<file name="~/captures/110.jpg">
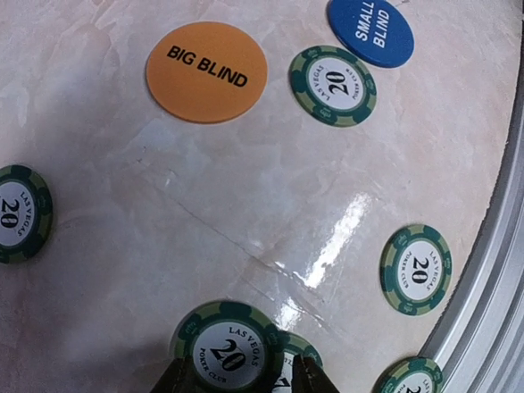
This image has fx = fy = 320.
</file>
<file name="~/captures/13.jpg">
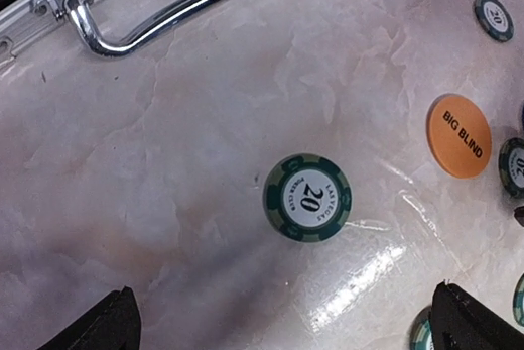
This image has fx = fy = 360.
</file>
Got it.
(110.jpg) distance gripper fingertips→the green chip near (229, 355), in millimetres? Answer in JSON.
{"estimate_mm": 14}
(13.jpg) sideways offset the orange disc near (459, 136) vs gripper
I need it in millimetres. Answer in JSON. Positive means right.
{"right_mm": 102}
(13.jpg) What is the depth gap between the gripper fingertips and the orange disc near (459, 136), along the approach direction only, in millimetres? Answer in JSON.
{"estimate_mm": 103}
